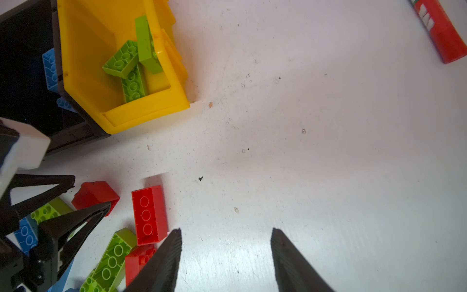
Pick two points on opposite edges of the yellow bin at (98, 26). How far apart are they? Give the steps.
True size ≈ 13.2 cm
Opposite edges: (62, 68), (181, 59)
Size in the image = √((181 − 62)² + (68 − 59)²) = 119 px
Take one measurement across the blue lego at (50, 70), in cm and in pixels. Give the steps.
True size ≈ 7.0 cm
Opposite edges: (48, 50), (52, 91)
Size in the image = √((52 − 48)² + (91 − 50)²) = 41 px
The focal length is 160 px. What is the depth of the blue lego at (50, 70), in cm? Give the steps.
Depth = focal length × true size / size in the image = 160 × 7.0 / 41 = 27.3 cm
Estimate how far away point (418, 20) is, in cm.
19.2
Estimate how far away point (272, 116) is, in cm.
21.3
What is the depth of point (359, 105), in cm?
19.4
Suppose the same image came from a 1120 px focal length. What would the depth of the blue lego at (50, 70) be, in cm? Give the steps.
Depth = focal length × true size / size in the image = 1120 × 7.0 / 41 = 191.2 cm
